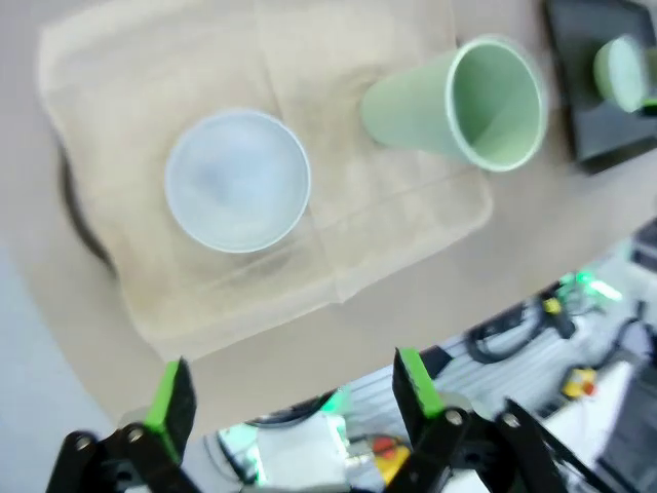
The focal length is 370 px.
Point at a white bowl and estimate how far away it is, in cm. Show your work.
Location: (238, 168)
Endpoints: (238, 110), (238, 252)
Span in pixels = 252 - 110 = 142 px
Actual span ~ 12.5 cm
Distance from the camera = focal length * actual span / span in pixels = 370 * 12.5 / 142 = 32.6 cm
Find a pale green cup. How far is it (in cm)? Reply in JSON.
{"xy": [473, 105], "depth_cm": 26.1}
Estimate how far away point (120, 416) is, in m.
0.383
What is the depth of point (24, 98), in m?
0.257
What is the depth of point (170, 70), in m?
0.286
